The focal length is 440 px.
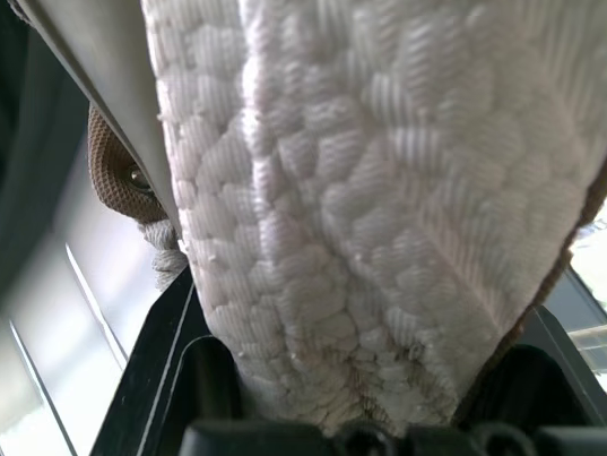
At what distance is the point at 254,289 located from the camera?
0.060 metres

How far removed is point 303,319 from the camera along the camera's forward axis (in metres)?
0.060

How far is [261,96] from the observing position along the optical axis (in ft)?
0.202

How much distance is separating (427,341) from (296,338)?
0.060 feet

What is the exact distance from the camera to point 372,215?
64 mm

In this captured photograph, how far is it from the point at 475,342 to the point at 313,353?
2.3 centimetres

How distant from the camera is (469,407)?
0.222ft

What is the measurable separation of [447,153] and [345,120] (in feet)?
0.050

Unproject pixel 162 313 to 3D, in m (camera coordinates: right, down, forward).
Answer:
(-0.023, 0.014, 0.071)

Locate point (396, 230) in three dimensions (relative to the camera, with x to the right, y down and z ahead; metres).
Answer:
(0.013, 0.000, 0.064)

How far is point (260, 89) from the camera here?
0.201 ft

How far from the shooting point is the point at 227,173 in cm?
6.5

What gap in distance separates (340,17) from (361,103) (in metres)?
0.011

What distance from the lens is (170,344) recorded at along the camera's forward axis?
66mm

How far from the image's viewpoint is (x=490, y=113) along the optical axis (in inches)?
2.37

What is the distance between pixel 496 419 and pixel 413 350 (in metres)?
0.017

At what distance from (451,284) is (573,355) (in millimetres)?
26

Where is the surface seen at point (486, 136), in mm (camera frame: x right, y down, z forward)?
(26, -13, 62)
